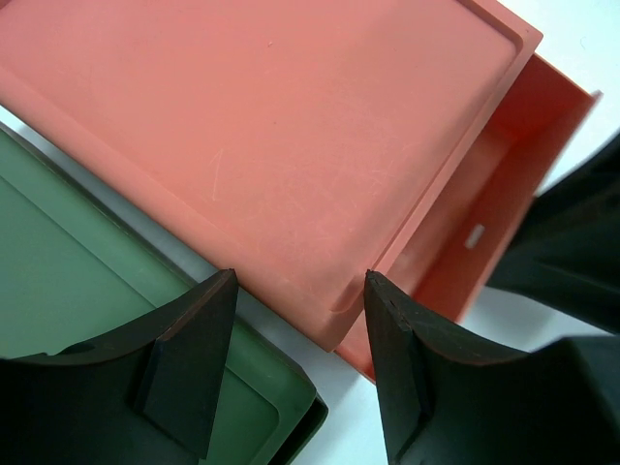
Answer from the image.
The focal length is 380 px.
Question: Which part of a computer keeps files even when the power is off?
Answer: The storage drive

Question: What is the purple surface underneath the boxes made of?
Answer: The surface isn't purple; it is white or very pale.

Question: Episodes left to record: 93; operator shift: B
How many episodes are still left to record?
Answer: 93 episodes

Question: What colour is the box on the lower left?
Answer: The box on the lower left is green.

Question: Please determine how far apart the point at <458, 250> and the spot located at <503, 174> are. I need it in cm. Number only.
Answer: 5.9

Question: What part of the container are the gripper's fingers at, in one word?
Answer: Lid

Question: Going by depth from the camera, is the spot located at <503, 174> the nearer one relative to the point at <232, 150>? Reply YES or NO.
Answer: NO

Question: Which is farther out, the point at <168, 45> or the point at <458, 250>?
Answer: point at <458, 250>

